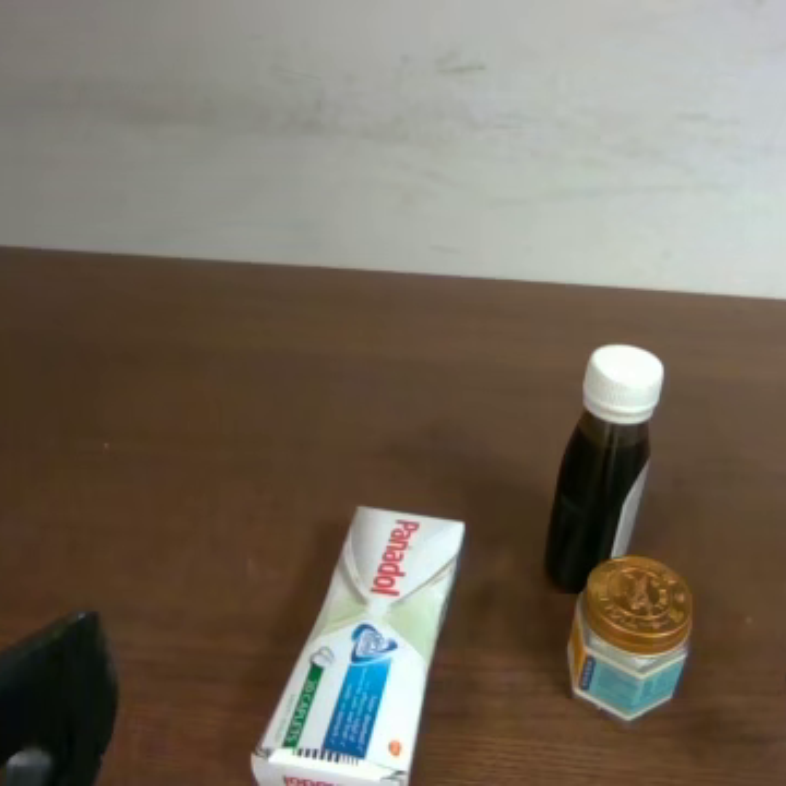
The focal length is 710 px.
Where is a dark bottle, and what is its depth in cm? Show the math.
Location: (603, 470)
Opposite edges: (564, 460), (645, 480)
Size in the image = sqrt((645 - 564)**2 + (480 - 460)**2) = 83 px
Real size ~ 3.5 cm
Distance from the camera = focal length * real size / size in the image = 710 * 3.5 / 83 = 29.9 cm
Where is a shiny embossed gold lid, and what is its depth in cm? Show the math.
Location: (638, 601)
Opposite edges: (584, 605), (691, 605)
Size in the image = 691 - 584 = 107 px
Real size ~ 3.9 cm
Distance from the camera = focal length * real size / size in the image = 710 * 3.9 / 107 = 25.9 cm
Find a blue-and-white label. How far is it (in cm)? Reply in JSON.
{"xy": [370, 658], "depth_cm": 25.9}
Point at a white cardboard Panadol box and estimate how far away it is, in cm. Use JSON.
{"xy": [341, 732], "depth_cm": 23.4}
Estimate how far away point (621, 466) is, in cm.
29.5
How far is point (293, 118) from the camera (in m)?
0.574
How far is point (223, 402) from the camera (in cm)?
45.2
